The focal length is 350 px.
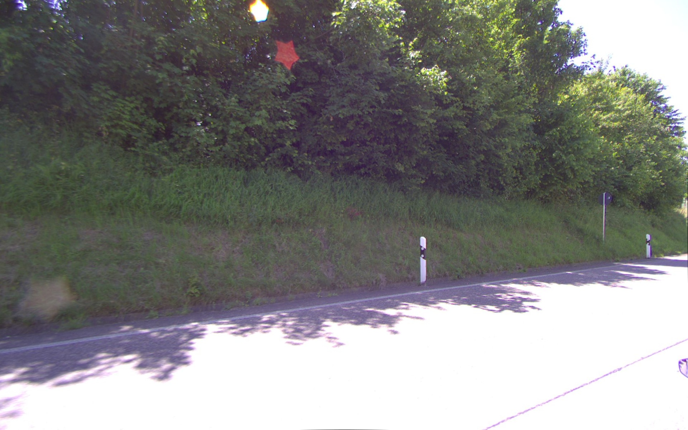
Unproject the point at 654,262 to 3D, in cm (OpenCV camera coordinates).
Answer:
(1162, 162, 1331)

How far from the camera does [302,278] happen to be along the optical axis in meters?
7.27

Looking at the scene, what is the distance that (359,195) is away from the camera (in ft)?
34.0

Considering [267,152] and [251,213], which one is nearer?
[251,213]

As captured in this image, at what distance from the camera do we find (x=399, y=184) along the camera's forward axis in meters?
12.1

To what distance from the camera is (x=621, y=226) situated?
19506 mm

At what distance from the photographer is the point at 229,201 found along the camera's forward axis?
7923 millimetres

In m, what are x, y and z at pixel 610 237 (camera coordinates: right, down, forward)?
(12.97, 0.91, 17.32)

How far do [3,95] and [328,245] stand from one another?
7.51 m

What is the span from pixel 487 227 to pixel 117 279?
37.6 feet

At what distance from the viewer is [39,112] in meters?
7.64

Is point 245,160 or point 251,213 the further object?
point 245,160

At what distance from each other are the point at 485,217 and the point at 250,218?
354 inches

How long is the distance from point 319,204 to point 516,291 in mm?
5036

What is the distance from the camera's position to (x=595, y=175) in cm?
1998

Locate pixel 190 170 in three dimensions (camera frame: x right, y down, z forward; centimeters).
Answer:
(-369, -108, 831)

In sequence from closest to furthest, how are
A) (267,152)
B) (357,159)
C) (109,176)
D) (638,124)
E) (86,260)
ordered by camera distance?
(86,260), (109,176), (267,152), (357,159), (638,124)

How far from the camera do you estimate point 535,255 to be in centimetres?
1231

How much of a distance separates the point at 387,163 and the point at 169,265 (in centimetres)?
782

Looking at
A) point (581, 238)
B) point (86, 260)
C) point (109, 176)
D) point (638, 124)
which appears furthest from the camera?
point (638, 124)

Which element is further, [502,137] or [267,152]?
[502,137]

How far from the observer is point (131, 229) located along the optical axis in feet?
21.0

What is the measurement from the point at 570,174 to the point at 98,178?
60.7 feet
